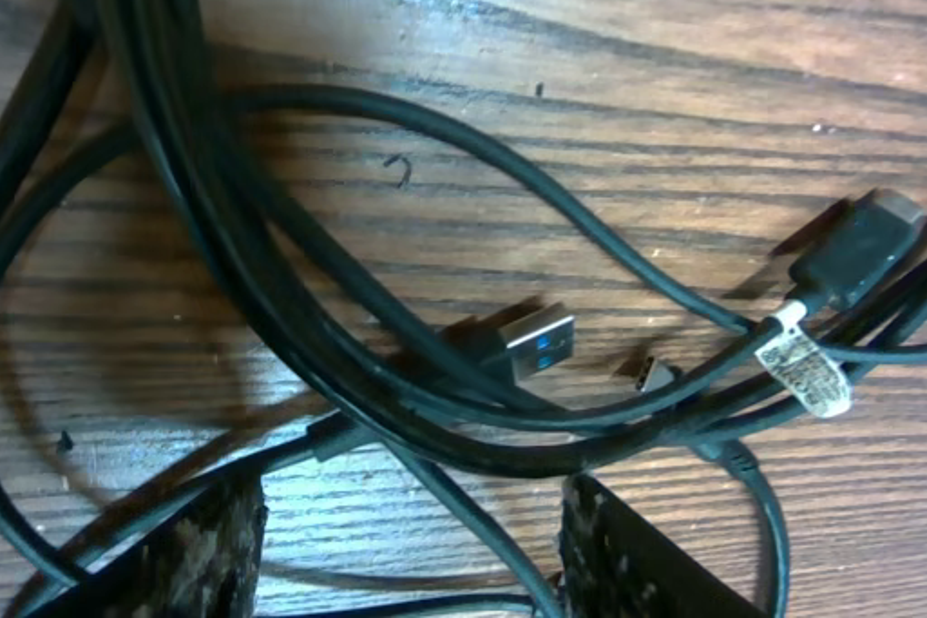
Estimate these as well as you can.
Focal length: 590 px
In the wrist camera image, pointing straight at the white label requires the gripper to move up.
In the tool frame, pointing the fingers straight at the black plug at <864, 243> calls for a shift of 0.084 m right and 0.032 m up.
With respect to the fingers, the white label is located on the right.
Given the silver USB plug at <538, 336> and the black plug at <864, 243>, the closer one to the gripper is the silver USB plug.
